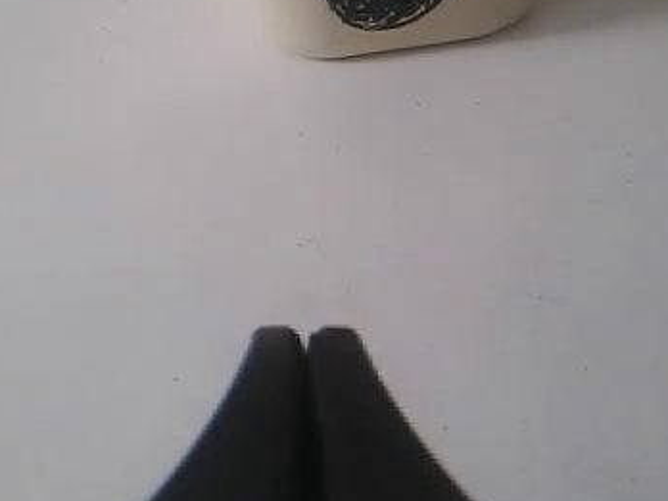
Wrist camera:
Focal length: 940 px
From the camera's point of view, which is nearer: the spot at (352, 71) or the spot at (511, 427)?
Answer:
The spot at (511, 427).
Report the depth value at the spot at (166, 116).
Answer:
48.7 centimeters.
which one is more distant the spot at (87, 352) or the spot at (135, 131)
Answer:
The spot at (135, 131).
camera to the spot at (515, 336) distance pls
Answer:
34.4 centimeters.
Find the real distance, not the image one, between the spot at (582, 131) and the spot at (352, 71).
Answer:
12.9 centimeters.
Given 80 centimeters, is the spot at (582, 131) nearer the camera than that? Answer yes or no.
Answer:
Yes.
